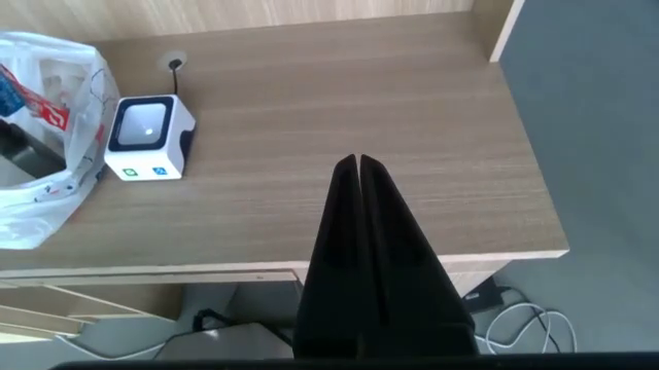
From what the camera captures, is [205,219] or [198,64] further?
[198,64]

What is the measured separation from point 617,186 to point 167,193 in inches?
59.21

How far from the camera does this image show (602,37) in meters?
1.606

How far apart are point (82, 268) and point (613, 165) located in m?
1.650

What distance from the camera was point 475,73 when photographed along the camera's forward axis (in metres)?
0.556

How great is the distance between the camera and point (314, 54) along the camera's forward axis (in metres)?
0.598

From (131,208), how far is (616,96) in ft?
6.039

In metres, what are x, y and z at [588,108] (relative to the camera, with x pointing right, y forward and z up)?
(1.100, 1.404, 0.311)

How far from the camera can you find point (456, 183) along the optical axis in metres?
0.461

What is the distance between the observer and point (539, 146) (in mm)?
1327

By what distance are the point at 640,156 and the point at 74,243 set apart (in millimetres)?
1771

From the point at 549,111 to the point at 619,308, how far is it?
0.791 metres

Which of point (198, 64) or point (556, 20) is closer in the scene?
point (198, 64)

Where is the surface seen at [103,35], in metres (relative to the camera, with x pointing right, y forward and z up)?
(-0.445, 0.661, 0.292)

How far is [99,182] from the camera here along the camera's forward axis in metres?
0.495

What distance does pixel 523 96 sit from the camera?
145.4 centimetres

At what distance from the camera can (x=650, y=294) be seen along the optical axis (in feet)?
3.432

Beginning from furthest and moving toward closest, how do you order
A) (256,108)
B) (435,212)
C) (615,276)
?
(615,276)
(256,108)
(435,212)

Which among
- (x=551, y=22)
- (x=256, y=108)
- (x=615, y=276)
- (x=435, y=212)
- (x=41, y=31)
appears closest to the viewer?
(x=435, y=212)

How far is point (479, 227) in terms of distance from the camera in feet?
1.415

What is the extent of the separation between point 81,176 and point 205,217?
0.192m

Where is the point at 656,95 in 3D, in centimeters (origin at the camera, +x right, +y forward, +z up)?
(140.0, 142.0, 37.1)

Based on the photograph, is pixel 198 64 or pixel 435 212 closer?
pixel 435 212
